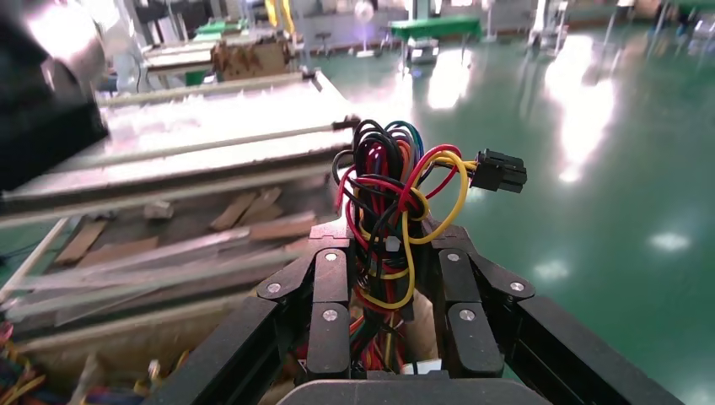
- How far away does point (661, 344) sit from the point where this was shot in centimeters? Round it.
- 121 cm.
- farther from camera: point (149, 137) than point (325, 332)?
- Yes.
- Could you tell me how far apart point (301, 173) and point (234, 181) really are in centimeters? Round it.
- 17 cm.
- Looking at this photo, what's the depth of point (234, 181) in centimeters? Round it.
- 93 cm.
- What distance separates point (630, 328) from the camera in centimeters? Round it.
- 127 cm.
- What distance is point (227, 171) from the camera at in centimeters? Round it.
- 92 cm.
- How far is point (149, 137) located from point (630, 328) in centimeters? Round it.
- 168 cm.
